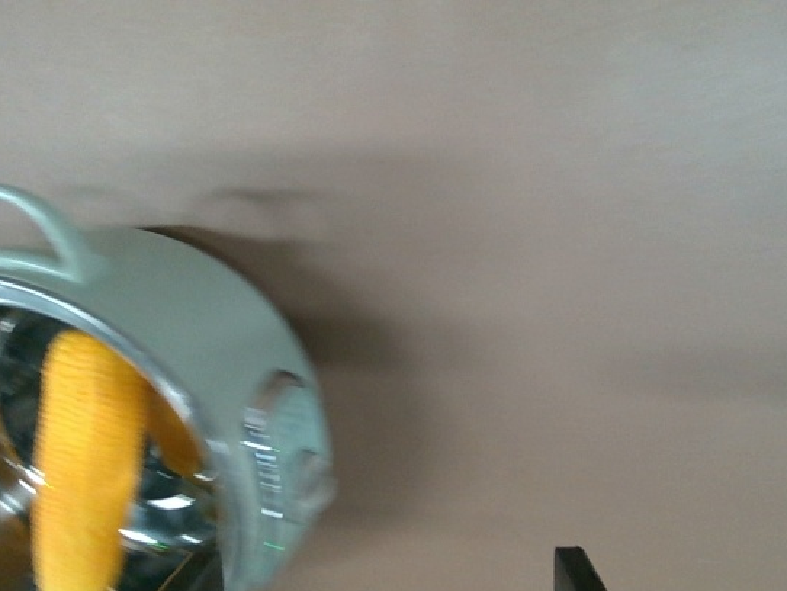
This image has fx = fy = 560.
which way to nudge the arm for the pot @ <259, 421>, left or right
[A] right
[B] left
[B] left
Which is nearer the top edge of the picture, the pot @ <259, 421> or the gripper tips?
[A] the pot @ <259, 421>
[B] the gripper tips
[A] the pot @ <259, 421>
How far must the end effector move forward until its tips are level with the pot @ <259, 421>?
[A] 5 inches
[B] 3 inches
[A] 5 inches
